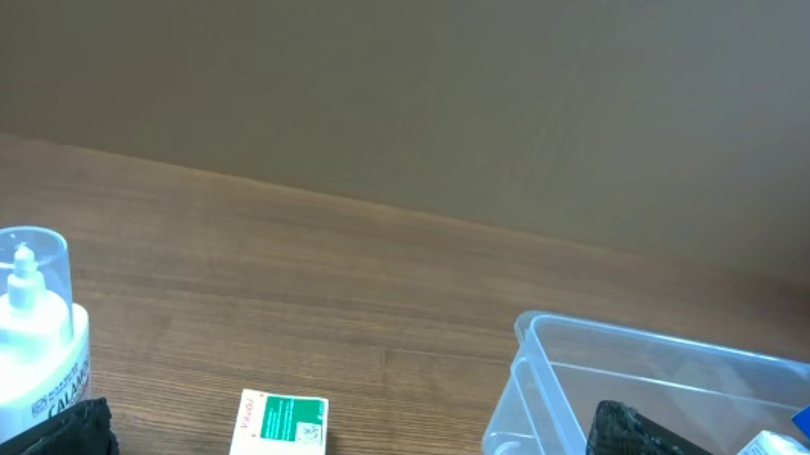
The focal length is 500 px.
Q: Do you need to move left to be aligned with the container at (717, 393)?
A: No.
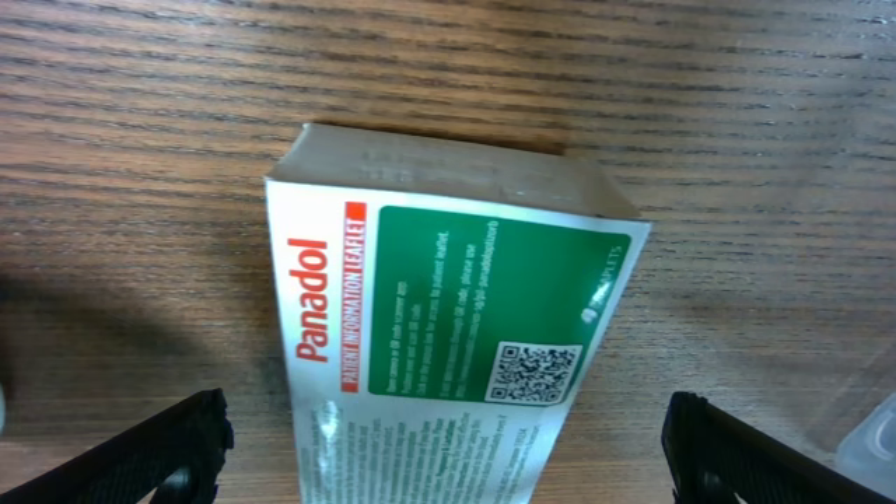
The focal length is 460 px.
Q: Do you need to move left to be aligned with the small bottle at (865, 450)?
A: No.
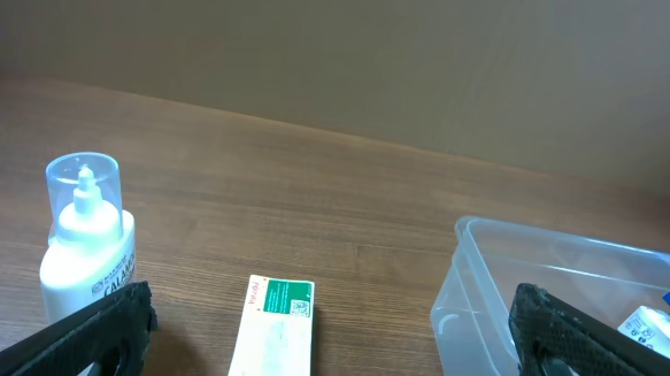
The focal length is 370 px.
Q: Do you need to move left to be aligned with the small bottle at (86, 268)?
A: Yes.
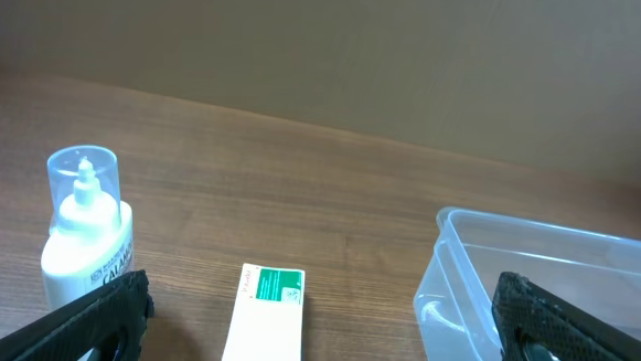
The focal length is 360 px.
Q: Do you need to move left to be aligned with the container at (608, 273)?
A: No.
